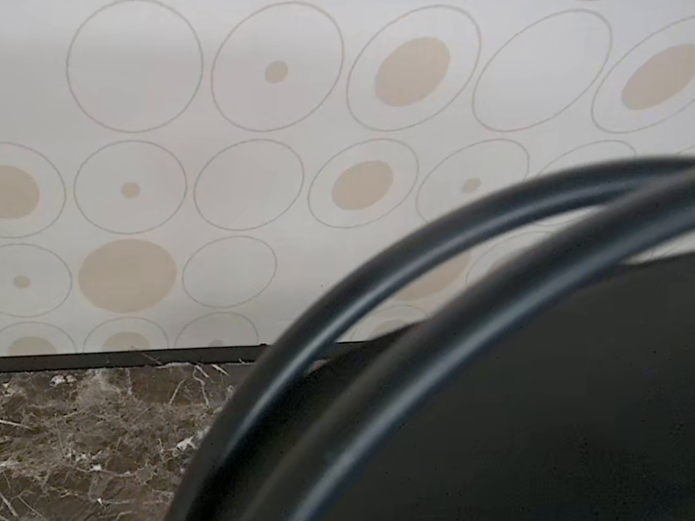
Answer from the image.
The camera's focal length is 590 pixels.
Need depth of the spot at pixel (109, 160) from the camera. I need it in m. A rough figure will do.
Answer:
0.48 m
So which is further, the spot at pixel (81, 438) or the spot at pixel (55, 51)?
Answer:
The spot at pixel (81, 438)
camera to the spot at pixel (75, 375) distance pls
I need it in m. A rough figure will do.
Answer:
0.59 m
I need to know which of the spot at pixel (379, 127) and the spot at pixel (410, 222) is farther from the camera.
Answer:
The spot at pixel (410, 222)
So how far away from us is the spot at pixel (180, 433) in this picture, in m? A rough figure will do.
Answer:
0.59 m
